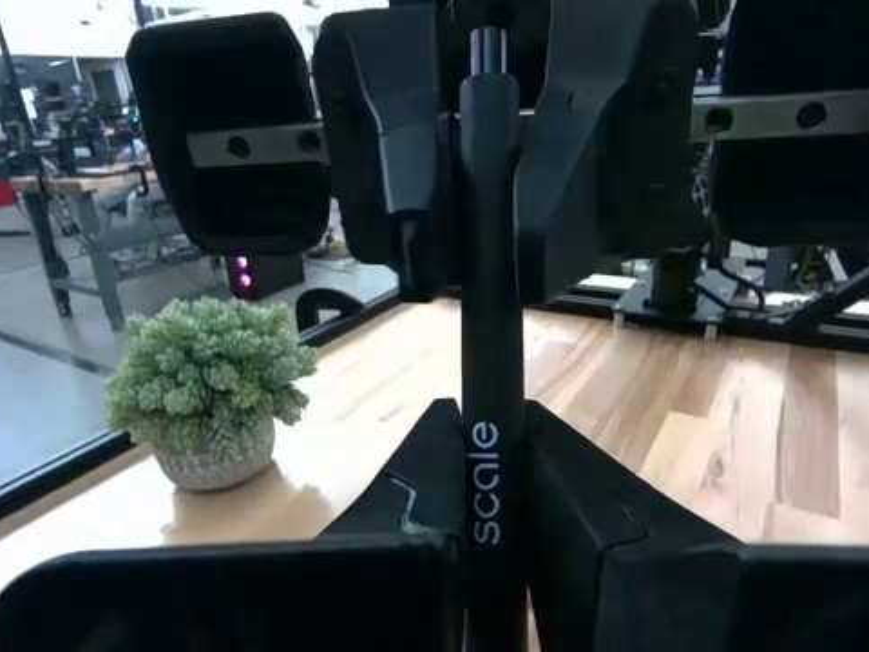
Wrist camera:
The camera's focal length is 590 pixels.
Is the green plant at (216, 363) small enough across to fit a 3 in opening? nope
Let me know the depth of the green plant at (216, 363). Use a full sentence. The green plant at (216, 363) is at a depth of 413 mm.
